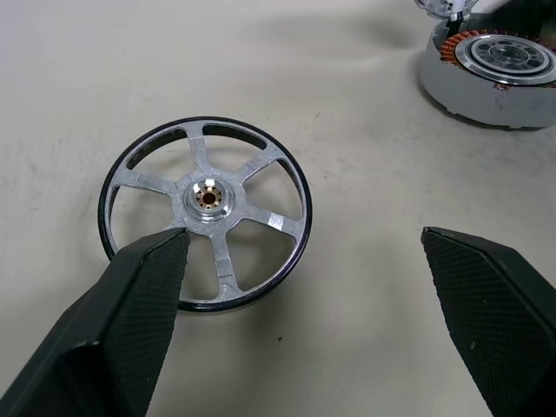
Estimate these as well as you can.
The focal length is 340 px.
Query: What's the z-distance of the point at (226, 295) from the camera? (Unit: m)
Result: 0.126
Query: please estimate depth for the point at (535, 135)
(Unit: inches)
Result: 7.5
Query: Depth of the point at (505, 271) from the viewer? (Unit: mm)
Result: 68
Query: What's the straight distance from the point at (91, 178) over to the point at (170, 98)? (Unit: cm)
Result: 7.7
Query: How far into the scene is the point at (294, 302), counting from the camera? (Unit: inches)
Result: 5.3
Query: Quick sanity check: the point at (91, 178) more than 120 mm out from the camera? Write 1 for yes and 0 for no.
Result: 1
